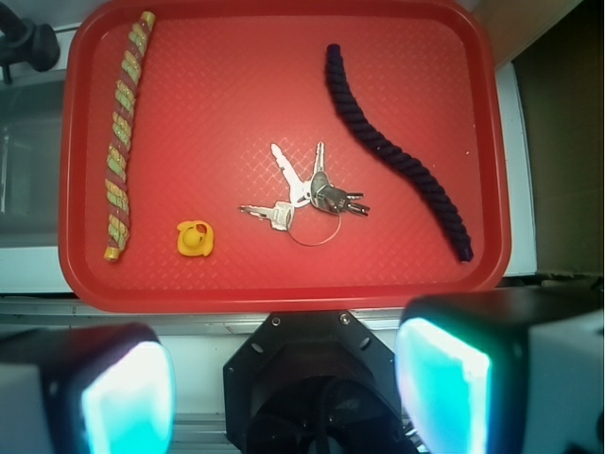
By my estimate, the point at (x=37, y=279) is 0.281 m from the camera.
By my estimate, the point at (x=68, y=270) is 0.269 m from the camera.
By my estimate, the point at (x=278, y=284) is 0.282 m from the camera.
By my estimate, the point at (x=36, y=217) is 0.286 m from the camera.
By my estimate, the point at (x=516, y=65) is 0.306 m from the camera.
